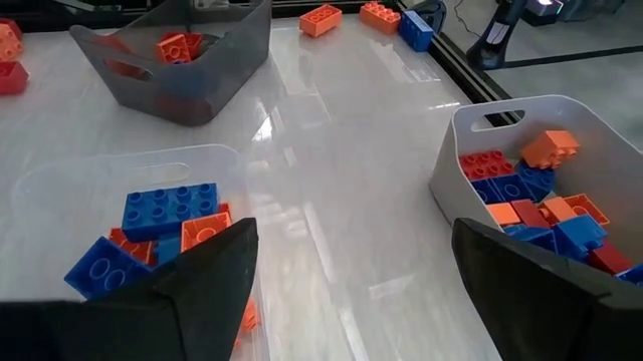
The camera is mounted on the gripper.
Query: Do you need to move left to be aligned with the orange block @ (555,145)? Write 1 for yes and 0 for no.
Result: 0
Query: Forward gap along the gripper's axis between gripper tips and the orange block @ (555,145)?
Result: 18.8 centimetres.
